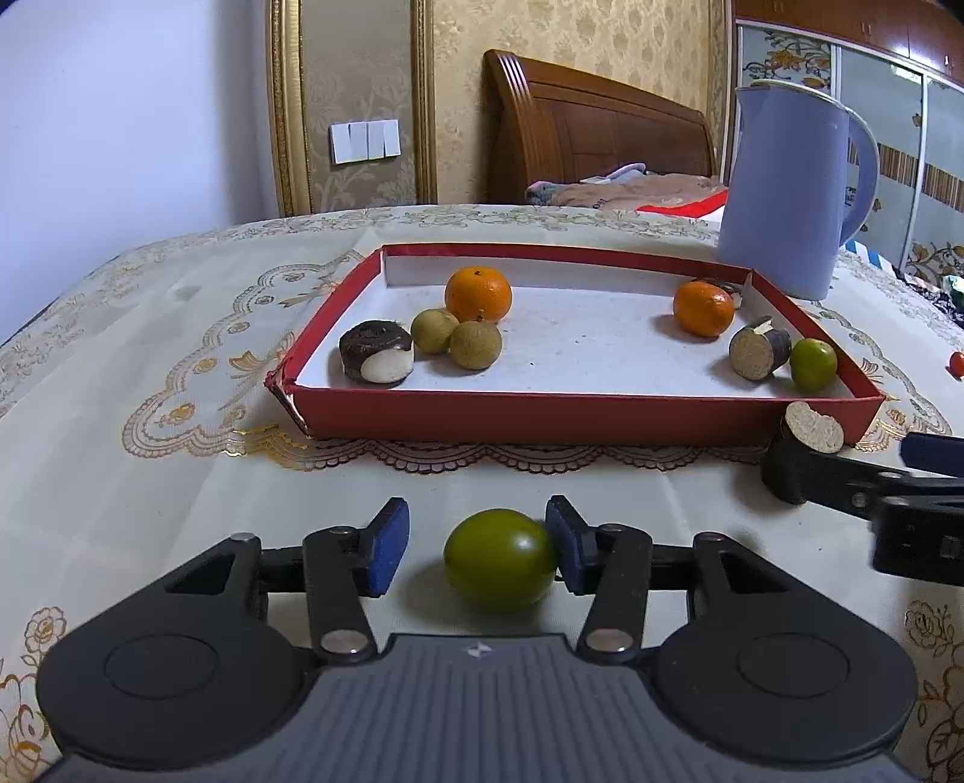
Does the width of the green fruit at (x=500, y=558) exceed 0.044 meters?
no
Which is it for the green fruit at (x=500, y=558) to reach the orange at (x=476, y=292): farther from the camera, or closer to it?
farther
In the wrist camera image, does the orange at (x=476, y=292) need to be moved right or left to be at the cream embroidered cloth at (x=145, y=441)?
left
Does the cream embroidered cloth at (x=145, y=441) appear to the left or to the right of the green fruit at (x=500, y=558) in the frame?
left
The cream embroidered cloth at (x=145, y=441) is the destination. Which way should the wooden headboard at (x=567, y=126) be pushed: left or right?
left
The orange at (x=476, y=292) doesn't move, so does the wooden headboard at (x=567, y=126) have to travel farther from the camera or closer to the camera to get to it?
closer
